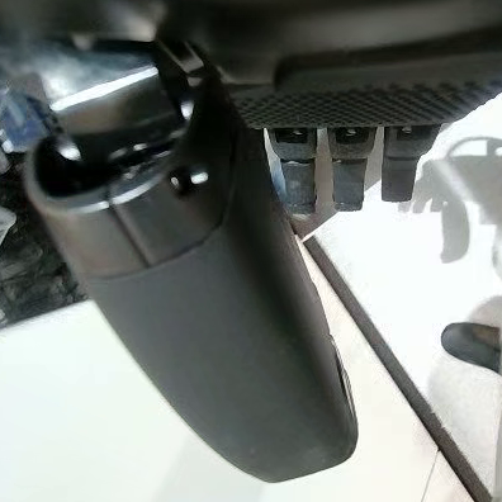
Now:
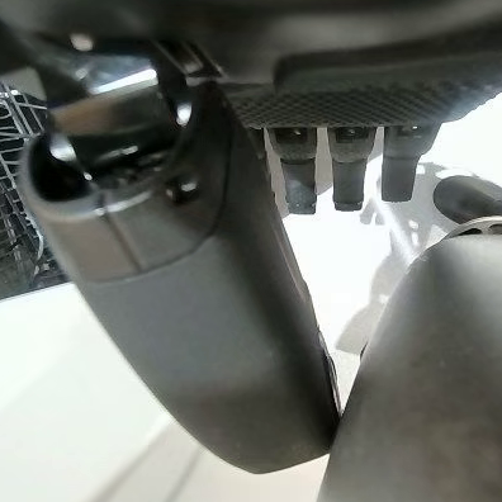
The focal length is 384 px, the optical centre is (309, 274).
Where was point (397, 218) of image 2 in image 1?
[467, 191]
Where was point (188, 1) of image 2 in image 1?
on the gripper
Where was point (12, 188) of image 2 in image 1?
hidden
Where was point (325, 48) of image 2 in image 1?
on the gripper
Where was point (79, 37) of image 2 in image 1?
on the gripper
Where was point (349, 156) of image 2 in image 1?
on the gripper
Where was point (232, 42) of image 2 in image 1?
on the gripper
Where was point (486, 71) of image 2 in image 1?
on the gripper
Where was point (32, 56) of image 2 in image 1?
on the gripper
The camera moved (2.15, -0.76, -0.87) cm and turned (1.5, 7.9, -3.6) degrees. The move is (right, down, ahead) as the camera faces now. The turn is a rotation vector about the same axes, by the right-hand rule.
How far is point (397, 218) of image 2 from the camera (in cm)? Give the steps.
Same point in image 1: (467, 191)
Lens distortion: small
With the camera's turn undone = (467, 191) rotated by (-1.5, -7.9, 3.6) degrees = (412, 213)
Parallax in x = 412 - 397 = 15 px
Pixels from centre = 412 - 309 = 103 px
Depth = (focal length * move right - pixels from centre * move ahead) / parallax = (384 * 2.15 - 103 * (-0.87)) / 15 = (825.6 - (-89.61)) / 15 = 915.21 / 15 = 61.0 cm
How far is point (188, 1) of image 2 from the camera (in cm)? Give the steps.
Same point in image 1: it moves with the camera, so can't triangulate
Depth ≈ 4.3 cm
